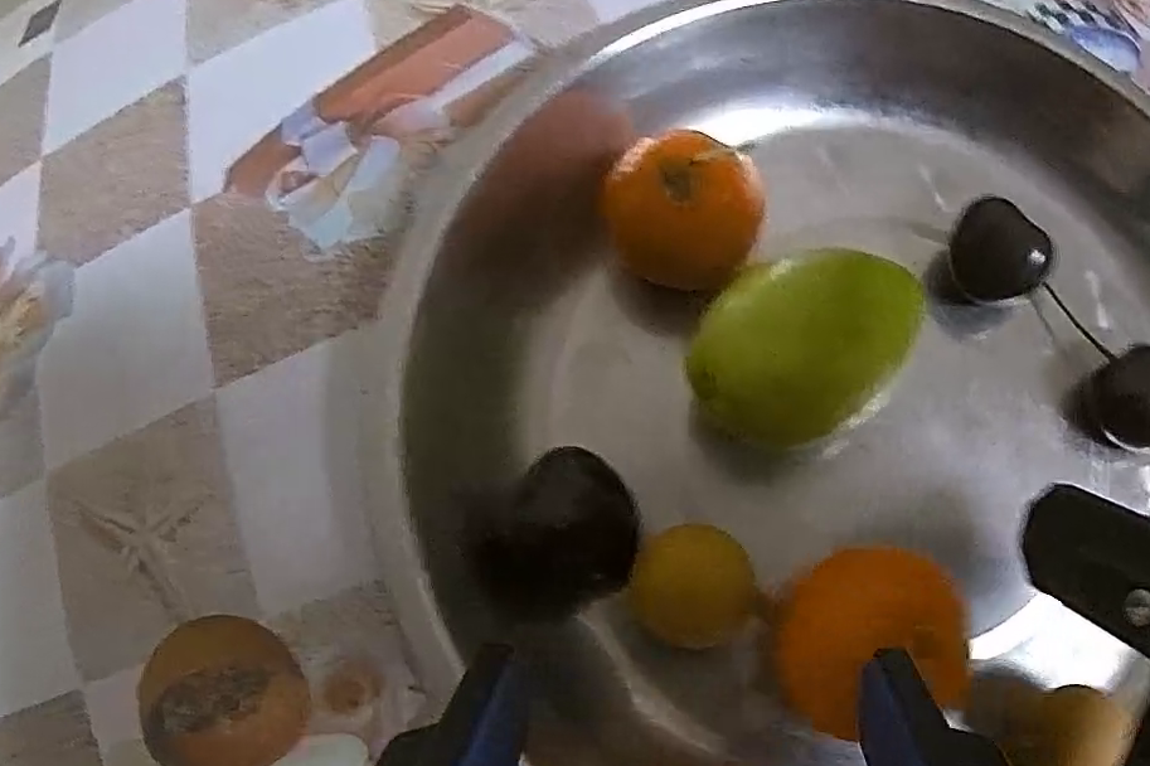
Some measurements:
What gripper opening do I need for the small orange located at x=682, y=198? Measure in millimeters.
Somewhere near 36 mm.
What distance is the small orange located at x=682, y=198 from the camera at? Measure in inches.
About 6.3 in from the camera.
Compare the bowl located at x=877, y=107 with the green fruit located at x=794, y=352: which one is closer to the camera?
The green fruit is nearer.
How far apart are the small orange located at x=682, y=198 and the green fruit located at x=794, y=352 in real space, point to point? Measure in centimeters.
Just about 4.3 cm.
